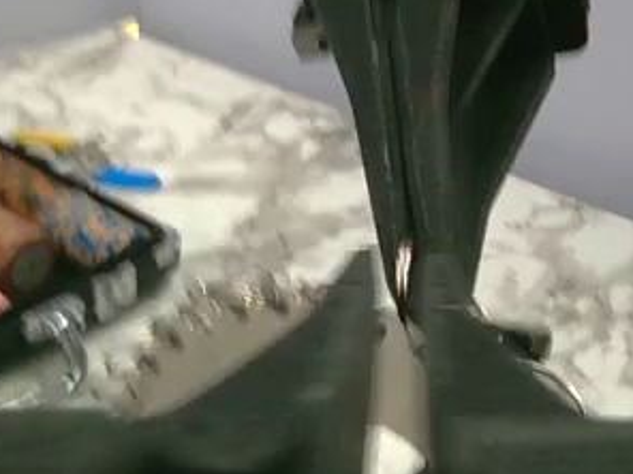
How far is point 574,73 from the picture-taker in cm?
73.4

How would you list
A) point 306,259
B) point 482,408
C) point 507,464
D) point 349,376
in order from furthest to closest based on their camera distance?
point 306,259 → point 349,376 → point 482,408 → point 507,464

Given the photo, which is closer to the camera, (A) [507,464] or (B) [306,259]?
(A) [507,464]

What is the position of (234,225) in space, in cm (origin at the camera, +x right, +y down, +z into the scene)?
(-5.8, -1.0, 63.3)

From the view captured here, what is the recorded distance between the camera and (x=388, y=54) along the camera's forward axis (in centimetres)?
16.0

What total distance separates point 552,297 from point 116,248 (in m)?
0.301

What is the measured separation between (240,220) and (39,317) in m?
0.200

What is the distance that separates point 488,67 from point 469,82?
0.041ft

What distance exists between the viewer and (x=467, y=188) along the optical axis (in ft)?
0.538

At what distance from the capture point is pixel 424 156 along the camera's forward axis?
157 mm

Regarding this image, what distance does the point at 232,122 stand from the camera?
78.3 centimetres

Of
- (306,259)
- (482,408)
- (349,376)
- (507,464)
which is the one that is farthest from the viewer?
(306,259)

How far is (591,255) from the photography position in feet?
2.139

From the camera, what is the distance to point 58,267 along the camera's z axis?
1.746 ft

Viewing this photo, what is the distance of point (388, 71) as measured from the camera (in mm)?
160

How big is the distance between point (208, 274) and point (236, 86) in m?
0.324

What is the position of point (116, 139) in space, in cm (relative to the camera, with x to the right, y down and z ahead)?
(-16.5, -8.3, 72.7)

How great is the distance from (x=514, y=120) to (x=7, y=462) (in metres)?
0.166

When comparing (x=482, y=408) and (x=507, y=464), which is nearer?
(x=507, y=464)

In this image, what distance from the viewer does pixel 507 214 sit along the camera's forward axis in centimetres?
69.5

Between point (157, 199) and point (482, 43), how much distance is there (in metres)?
0.502

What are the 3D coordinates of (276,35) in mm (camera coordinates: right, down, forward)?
(-41, -215, 889)
